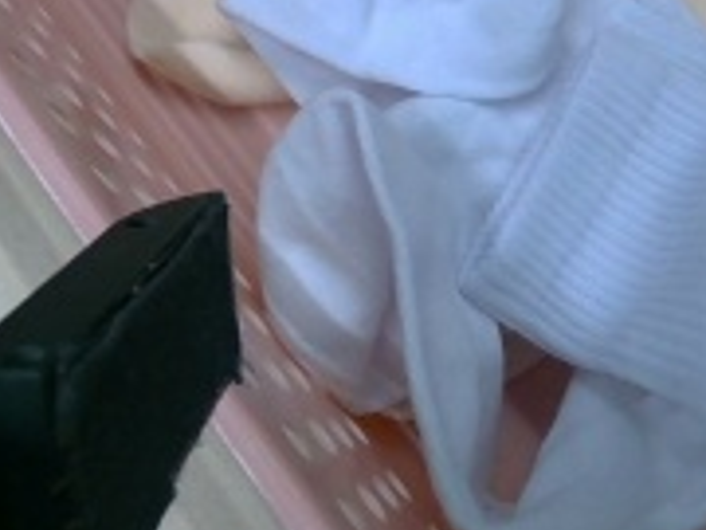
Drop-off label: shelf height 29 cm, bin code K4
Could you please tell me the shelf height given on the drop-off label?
The shelf height on the label is 29 cm.
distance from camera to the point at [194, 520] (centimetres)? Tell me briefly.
Estimated at 22 centimetres.
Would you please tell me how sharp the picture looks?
The picture is rather soft and blurry, with little fine detail.
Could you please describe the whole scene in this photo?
White fabric items that look like socks, one with a ribbed cuff, lie in a pink plastic basket with small slots in it. A beige item is partly visible near the top, and a black gripper finger reaches in from the left.
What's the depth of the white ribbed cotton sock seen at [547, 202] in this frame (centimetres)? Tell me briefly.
About 18 centimetres.
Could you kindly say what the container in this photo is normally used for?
Holding or storing household items.
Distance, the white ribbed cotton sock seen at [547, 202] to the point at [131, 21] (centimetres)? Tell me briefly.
Straight line: 13 centimetres.
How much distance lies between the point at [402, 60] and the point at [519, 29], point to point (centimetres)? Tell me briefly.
~3 centimetres
